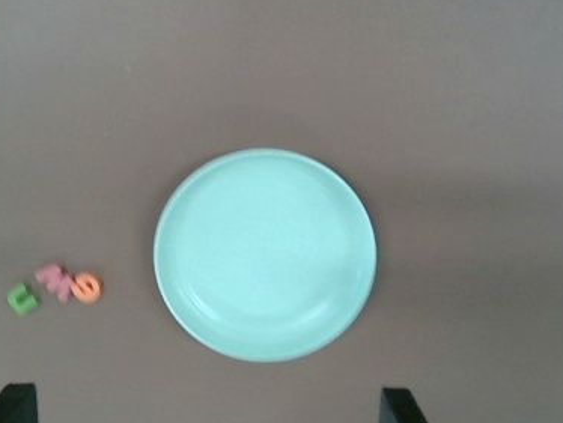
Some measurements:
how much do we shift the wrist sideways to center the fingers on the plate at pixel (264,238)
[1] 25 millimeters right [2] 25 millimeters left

[1]

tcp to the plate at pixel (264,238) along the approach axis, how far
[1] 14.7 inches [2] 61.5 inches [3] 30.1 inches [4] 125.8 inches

[1]

